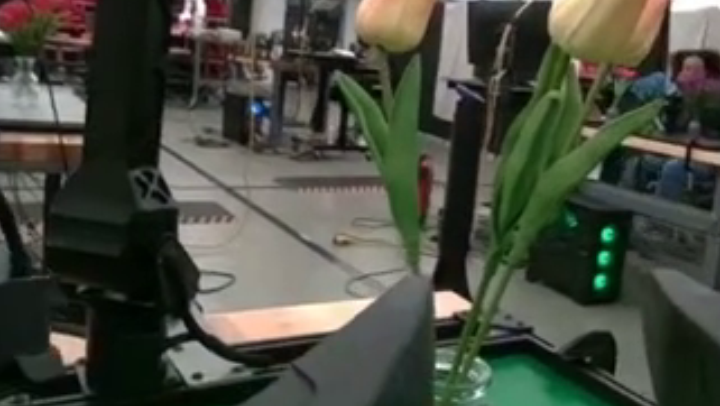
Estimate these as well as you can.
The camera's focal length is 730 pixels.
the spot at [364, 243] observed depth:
3.98m.
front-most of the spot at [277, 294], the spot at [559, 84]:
The spot at [559, 84].
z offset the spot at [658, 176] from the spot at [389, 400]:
3.46m.
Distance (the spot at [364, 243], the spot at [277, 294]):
0.94m.
